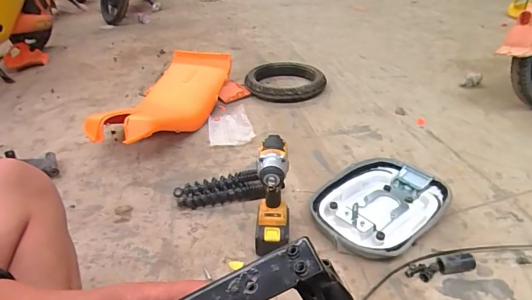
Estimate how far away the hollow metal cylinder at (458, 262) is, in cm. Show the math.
Opposite edges: (438, 266), (475, 260)
True size ≈ 8.2 cm
Apparent size = √((475 - 438)² + (266 - 260)²) = 37 px
Focal length ≈ 360 px
Distance = focal length · true size / apparent size = 360 · 8.2 / 37 = 79.8 cm
